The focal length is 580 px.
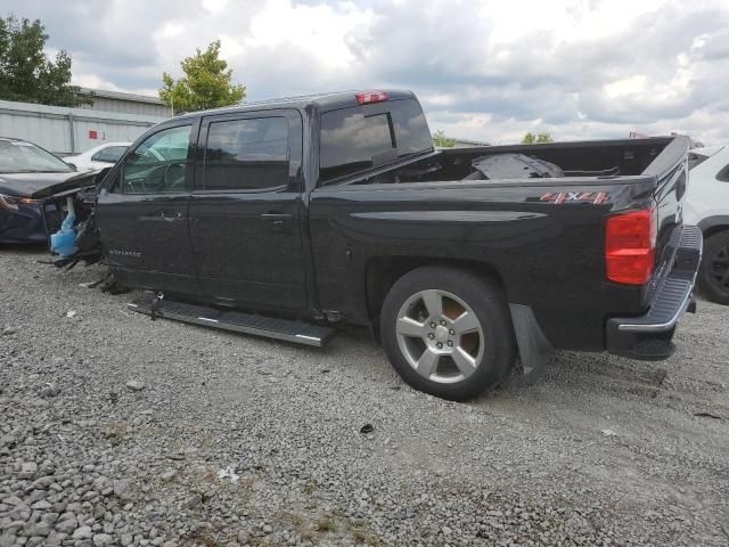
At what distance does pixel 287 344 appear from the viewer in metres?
4.38

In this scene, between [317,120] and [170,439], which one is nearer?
[170,439]

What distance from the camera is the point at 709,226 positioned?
5.93m

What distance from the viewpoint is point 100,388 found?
11.3 feet

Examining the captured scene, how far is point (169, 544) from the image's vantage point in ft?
7.09

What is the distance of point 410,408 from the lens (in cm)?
332

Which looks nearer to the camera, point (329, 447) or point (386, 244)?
point (329, 447)

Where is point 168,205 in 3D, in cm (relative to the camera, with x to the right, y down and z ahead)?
(-156, -54, 457)

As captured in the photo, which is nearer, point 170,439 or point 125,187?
point 170,439

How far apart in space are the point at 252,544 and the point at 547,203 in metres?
2.04

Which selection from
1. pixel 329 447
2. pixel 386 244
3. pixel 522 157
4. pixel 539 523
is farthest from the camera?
pixel 522 157

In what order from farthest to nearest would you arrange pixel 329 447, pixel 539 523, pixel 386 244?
pixel 386 244 → pixel 329 447 → pixel 539 523

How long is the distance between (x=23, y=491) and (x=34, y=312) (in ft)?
9.68

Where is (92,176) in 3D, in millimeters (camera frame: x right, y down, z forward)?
(-2842, -1019, 6039)

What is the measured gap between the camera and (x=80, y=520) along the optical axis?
226 cm

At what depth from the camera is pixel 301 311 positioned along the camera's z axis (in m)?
4.07

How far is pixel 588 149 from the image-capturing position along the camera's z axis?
4652 millimetres

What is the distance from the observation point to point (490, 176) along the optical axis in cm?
425

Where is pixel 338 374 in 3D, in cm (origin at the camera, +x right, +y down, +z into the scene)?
(-17, 68, 387)

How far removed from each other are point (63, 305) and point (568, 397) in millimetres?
4348

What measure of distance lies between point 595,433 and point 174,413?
2.30 meters

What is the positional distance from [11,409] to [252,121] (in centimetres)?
234

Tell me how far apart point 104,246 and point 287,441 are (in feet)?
10.8
